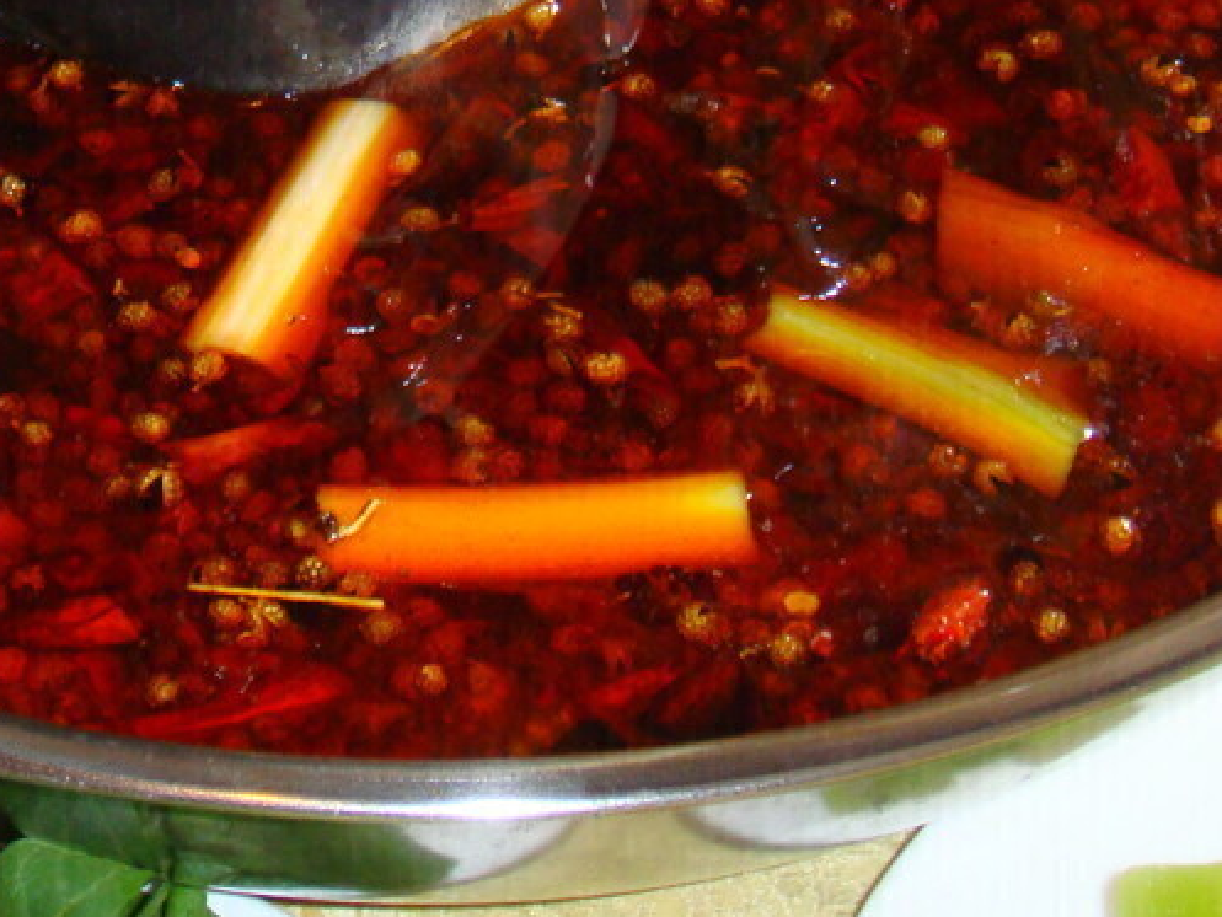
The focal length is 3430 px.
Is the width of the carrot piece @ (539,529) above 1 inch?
No
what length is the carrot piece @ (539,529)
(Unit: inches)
2.4
